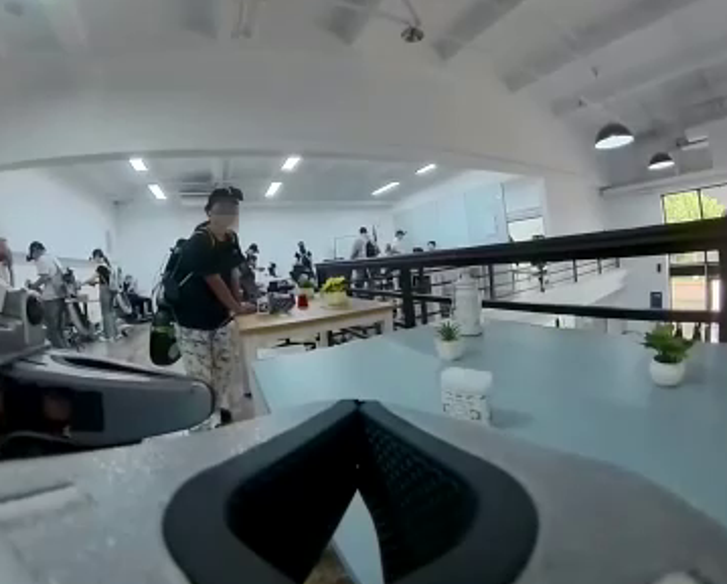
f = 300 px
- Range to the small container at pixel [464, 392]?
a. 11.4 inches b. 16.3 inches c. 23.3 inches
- b
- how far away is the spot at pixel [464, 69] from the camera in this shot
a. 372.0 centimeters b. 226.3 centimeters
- a
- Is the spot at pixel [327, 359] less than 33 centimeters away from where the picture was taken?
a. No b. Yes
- a
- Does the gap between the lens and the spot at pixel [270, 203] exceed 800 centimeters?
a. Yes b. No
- b
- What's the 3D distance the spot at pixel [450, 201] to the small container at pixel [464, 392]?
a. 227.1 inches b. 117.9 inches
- a
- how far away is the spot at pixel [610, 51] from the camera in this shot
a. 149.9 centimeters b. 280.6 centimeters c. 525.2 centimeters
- b
